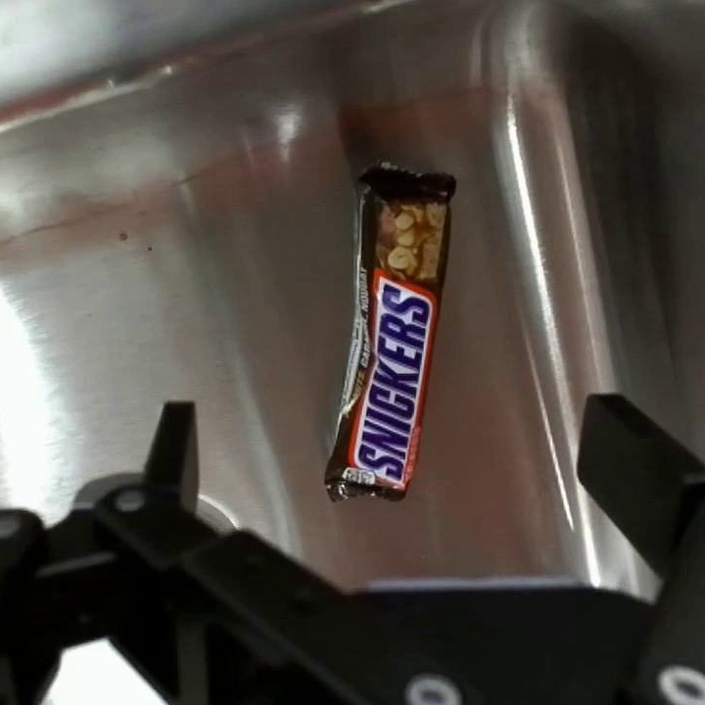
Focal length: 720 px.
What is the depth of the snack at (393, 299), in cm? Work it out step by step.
True size ≈ 12.6 cm
Opposite edges: (371, 494), (408, 172)
Size in the image = √((408 - 371)² + (494 - 172)²) = 324 px
Distance from the camera = focal length × true size / size in the image = 720 × 12.6 / 324 = 28.0 cm
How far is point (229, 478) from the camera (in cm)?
30.2
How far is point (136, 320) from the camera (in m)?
0.282
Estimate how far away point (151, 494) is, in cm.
11.8
